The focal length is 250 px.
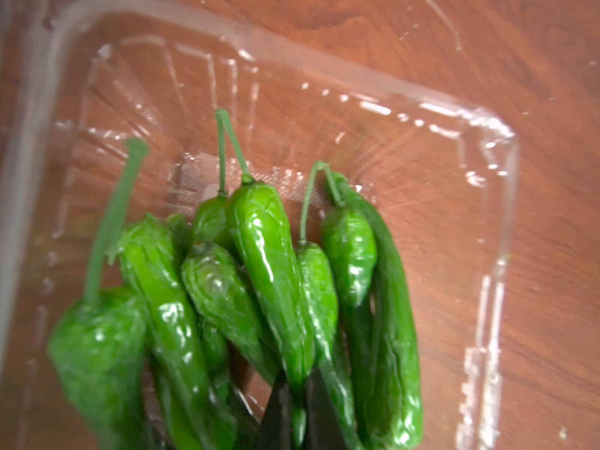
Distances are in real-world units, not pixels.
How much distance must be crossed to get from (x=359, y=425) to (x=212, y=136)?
0.128 metres

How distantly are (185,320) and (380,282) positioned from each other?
0.079m

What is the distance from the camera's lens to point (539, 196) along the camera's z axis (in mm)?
155

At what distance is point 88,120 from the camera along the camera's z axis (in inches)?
4.01

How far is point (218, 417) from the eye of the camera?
0.088 metres

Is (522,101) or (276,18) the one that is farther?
(522,101)

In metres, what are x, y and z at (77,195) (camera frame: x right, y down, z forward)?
(-0.089, -0.011, 0.101)

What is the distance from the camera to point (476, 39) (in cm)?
14.5

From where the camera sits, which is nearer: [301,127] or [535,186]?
[301,127]

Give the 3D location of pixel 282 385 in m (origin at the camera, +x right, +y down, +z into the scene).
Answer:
(-0.006, 0.049, 0.082)

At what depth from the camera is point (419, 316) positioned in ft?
0.445

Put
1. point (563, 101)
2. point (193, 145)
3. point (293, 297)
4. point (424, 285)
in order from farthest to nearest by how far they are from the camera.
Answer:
point (563, 101), point (424, 285), point (193, 145), point (293, 297)

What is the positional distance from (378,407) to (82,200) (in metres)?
0.139

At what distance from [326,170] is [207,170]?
0.055 metres

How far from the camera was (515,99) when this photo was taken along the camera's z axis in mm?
151

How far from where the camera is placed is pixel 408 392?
0.310ft

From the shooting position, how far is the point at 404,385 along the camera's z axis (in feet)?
0.311

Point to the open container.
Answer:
(491, 218)
